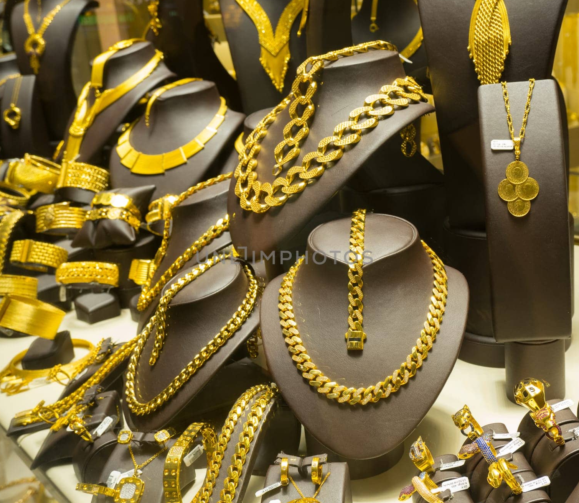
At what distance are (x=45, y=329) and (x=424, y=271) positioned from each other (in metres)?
0.85

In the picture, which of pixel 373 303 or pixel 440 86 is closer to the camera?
pixel 373 303

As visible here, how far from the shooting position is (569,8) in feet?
3.74

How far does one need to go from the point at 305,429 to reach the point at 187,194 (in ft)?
2.08

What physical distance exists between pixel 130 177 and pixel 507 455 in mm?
1143

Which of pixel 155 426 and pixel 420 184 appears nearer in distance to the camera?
pixel 155 426

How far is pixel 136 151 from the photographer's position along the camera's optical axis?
1544 mm

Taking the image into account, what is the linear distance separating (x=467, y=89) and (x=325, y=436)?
1.87 feet

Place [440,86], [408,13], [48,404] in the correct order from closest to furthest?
[440,86] < [48,404] < [408,13]

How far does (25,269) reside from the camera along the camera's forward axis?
1.56m

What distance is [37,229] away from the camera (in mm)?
1573

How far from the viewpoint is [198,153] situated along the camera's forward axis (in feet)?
4.79

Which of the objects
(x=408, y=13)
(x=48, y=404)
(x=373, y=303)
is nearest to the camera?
(x=373, y=303)

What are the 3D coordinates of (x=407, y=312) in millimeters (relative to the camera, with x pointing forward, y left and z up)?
(801, -157, -81)

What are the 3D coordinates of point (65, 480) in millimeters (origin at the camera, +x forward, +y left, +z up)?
(910, 341, -350)

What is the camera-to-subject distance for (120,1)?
1.70 metres

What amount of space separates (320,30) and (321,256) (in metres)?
0.60

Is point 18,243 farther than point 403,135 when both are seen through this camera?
Yes

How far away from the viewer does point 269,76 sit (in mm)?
1468

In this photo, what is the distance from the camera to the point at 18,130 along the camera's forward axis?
195 cm

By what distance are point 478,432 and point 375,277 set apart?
23 centimetres

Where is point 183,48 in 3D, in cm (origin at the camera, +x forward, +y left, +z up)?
(172, 30, 58)

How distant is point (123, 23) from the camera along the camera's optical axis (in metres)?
1.75
